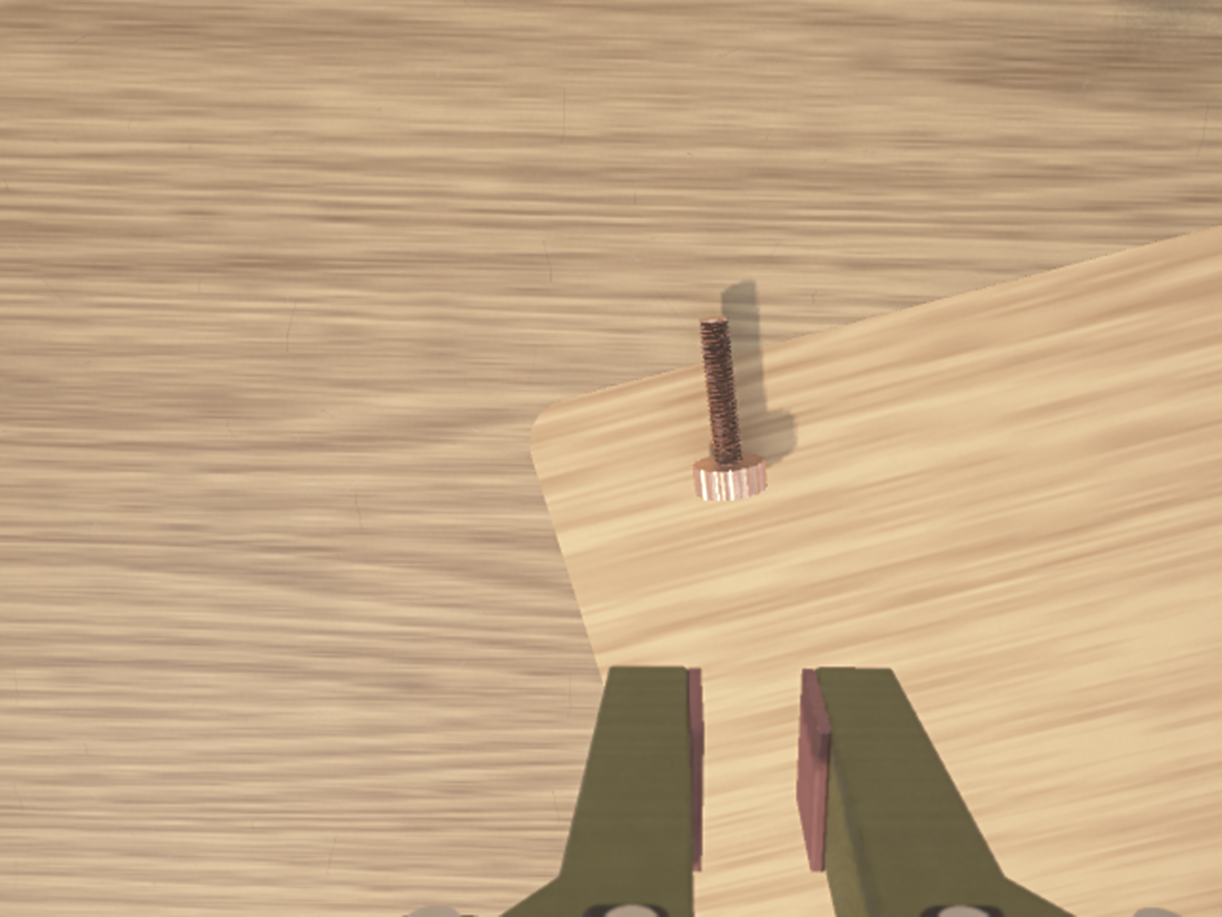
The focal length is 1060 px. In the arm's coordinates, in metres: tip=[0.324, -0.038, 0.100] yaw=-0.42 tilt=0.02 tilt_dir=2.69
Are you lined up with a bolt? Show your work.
Bolt: at (726, 457)
Going straight down, the gripper lands at: (720, 443)
Error right in the image ~ 0.001 m
Error up in the image ~ -0.003 m
Image right, in the arm's axes = (cos(yaw), sin(yaw)) = (cos(-0.42), sin(-0.42)) = (0.913, -0.408)
Image up, in the arm's axes = (-sin(yaw), cos(yaw)) = (0.408, 0.913)
Move = error right * image right + error up * image up = 0.001 * (0.913, -0.408) + (-0.003) * (0.408, 0.913) = (0.000, -0.003) m
Target = tip + move = (0.324, -0.038) + (0.000, -0.003) = (0.324, -0.041) m
Distance to move = sqrt(0.000**2 + (-0.003)**2) = 0.003 m
Lined up (within 0.02 m)? 0.003 < 0.02, so yes
